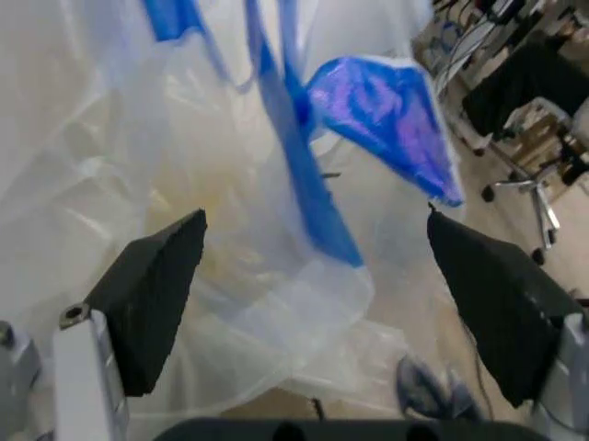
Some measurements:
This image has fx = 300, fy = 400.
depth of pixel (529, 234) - 1.88 metres
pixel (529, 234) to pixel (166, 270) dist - 2.36 metres
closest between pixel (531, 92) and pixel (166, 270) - Pixel (166, 270)
